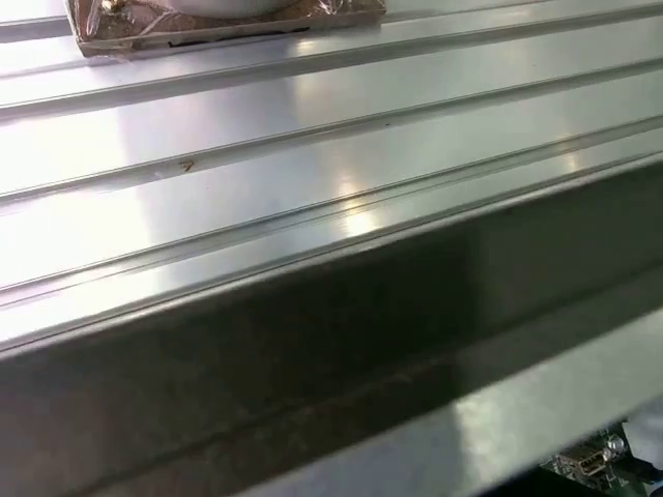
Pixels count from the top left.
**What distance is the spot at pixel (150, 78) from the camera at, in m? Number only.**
0.196

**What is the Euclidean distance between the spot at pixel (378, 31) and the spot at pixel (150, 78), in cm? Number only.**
12.4

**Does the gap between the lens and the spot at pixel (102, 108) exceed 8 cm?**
Yep

